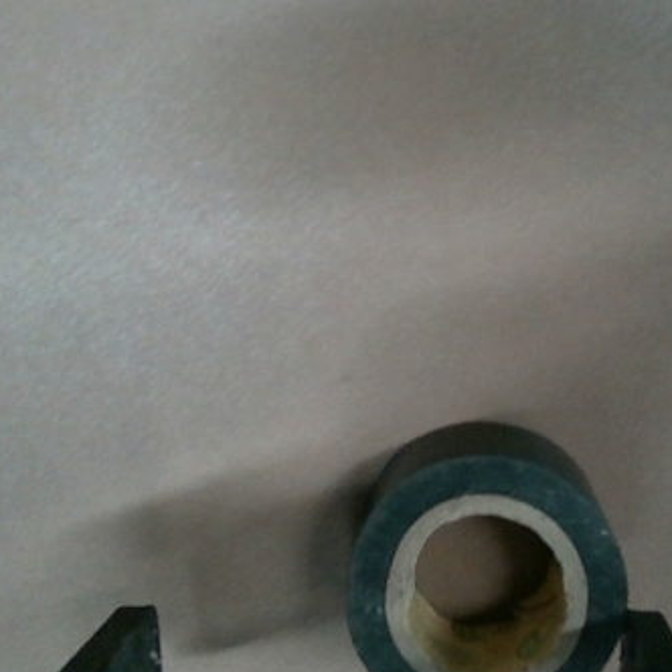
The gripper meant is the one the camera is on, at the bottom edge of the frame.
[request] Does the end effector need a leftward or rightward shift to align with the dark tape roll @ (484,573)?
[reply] right
